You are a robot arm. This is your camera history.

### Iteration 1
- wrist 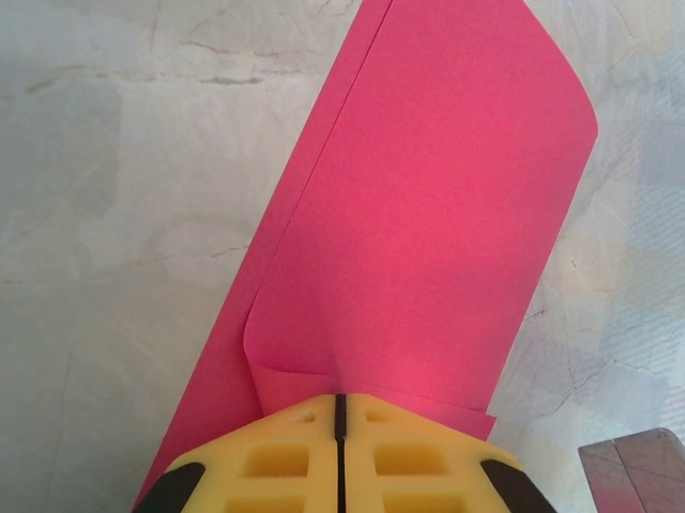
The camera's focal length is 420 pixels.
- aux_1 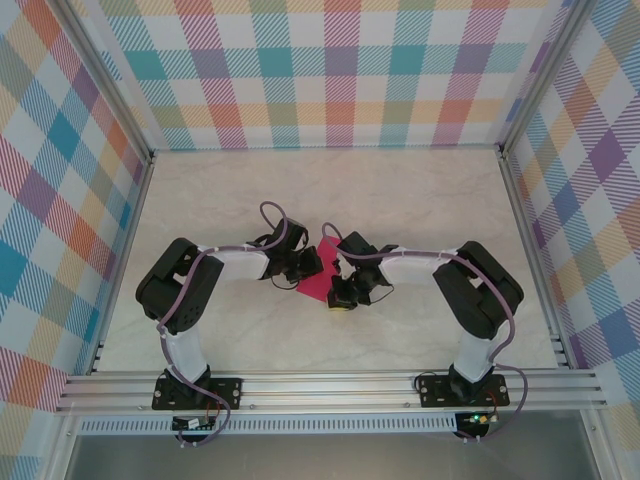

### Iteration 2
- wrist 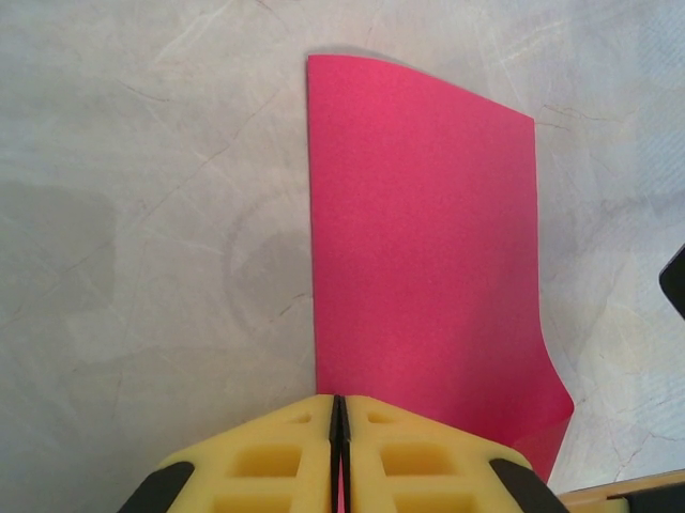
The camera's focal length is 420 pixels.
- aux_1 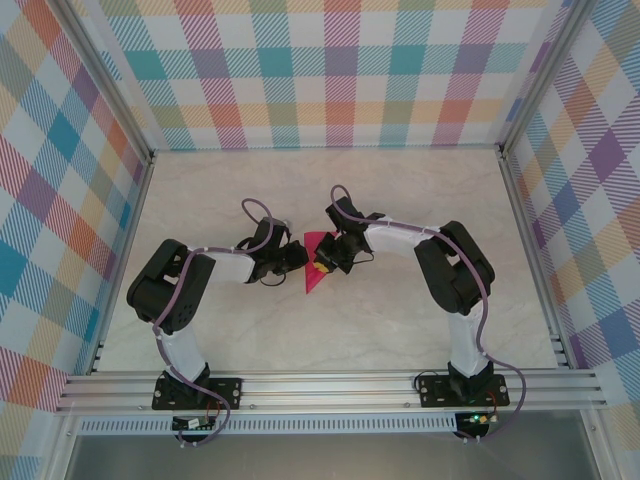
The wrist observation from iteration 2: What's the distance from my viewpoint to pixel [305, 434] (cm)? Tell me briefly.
Looks like 7.1 cm.


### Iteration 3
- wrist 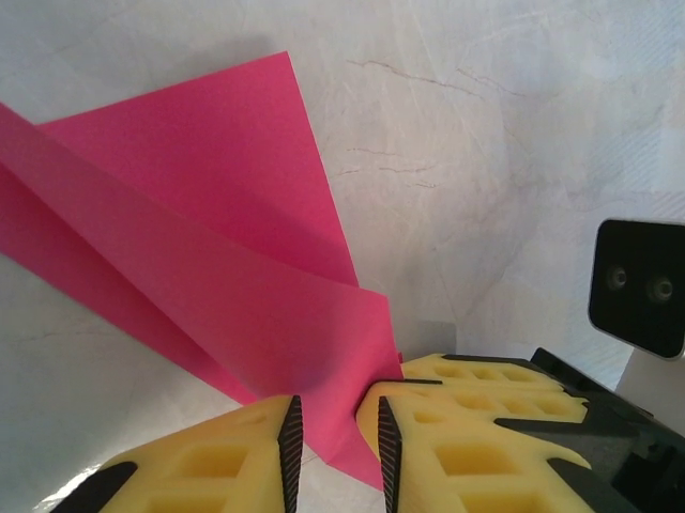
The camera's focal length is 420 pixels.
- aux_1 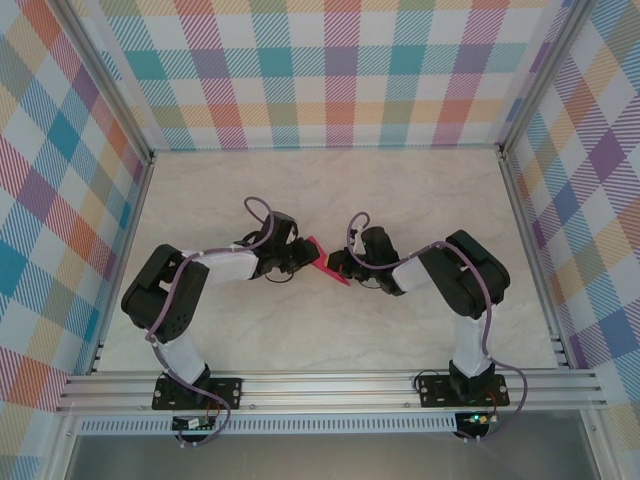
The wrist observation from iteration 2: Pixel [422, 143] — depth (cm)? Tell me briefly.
Roughly 11.3 cm.

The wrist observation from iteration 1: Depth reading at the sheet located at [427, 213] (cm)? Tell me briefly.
About 9.9 cm.

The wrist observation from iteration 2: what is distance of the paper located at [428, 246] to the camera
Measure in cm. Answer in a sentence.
The depth is 11.4 cm.

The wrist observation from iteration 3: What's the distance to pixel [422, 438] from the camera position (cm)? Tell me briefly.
Close to 6.9 cm.

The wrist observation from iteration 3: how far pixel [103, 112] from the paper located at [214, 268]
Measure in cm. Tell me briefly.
Around 3.8 cm, point to point.

